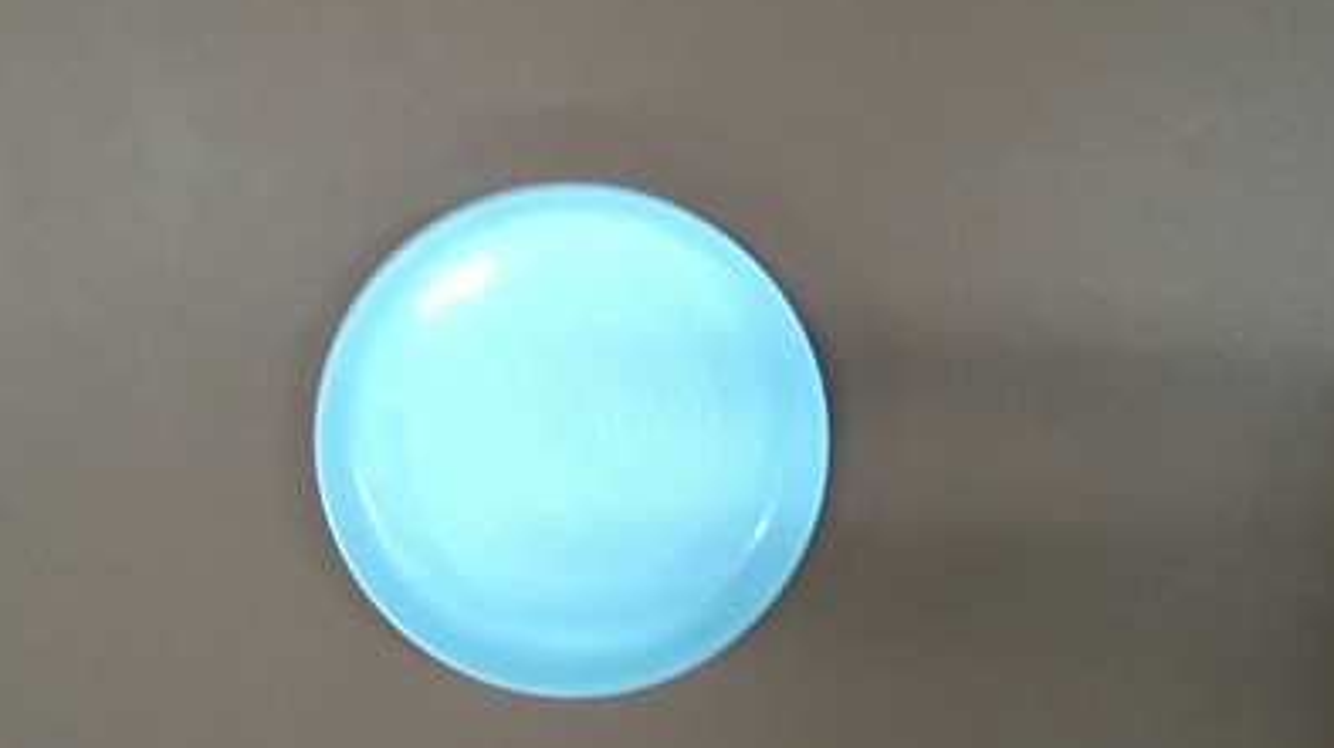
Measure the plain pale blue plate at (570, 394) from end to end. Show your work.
Physical span ~ 18.7 cm
Edge pixels: (390, 259), (751, 621)
Span in the image = sqrt((751 - 390)**2 + (621 - 259)**2) = 511 px
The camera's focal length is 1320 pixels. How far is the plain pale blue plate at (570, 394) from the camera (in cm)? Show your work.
Depth = focal length * physical span / span in the image = 1320 * 18.7 / 511 = 48.3 cm
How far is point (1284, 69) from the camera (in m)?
0.48
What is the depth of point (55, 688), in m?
0.50
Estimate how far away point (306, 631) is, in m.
0.50
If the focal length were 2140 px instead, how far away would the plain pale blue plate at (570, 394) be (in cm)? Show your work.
Depth = focal length * physical span / span in the image = 2140 * 18.7 / 511 = 78.3 cm
